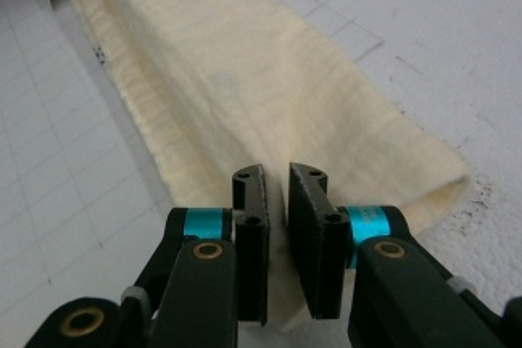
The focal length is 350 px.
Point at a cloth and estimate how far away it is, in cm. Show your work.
Location: (261, 78)
Edge pixels: (159, 175), (332, 41)
Apparent size = √((332 − 159)² + (175 − 41)²) = 219 px
Real size ≈ 8.3 cm
Distance = focal length × real size / apparent size = 350 × 8.3 / 219 = 13.3 cm
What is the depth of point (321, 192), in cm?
8.3
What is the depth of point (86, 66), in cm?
19.6
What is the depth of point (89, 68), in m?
0.194
